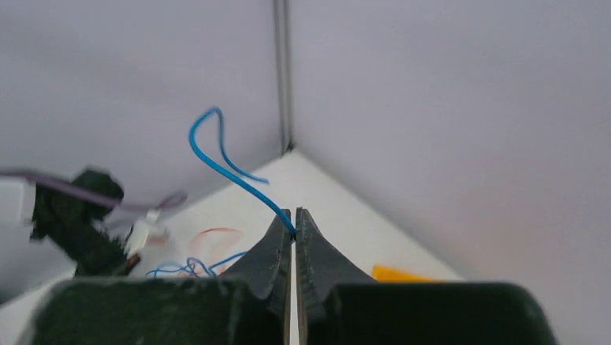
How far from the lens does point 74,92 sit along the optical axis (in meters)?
0.556

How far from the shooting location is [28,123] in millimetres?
536

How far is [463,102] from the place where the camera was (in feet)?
1.700

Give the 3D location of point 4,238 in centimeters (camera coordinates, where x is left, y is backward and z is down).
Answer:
(56.2, -61.8, 12.4)

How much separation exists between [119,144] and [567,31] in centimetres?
71.5

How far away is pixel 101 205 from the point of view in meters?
0.519

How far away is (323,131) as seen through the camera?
32.83 inches

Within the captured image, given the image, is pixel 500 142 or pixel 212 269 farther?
pixel 212 269

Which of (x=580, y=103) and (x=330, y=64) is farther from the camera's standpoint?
(x=330, y=64)

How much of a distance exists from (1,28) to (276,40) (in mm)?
485

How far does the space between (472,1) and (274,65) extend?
0.465 m

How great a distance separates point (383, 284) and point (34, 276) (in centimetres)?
89.6

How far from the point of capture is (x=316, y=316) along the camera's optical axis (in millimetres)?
44

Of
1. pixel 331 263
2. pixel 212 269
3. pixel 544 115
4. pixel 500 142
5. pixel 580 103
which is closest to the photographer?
pixel 331 263

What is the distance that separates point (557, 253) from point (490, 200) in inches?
4.54

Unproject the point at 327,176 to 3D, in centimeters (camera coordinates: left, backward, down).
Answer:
(-5.5, -86.1, 1.1)

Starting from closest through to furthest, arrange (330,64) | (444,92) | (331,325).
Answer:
(331,325) → (444,92) → (330,64)

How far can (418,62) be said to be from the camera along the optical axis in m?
0.548

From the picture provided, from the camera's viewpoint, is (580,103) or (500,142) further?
(500,142)

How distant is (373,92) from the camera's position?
650 millimetres

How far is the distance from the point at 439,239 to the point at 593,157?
317mm

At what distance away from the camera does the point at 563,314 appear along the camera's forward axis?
54.4 centimetres

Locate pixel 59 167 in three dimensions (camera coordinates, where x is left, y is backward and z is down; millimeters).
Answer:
(443, -601, -9)
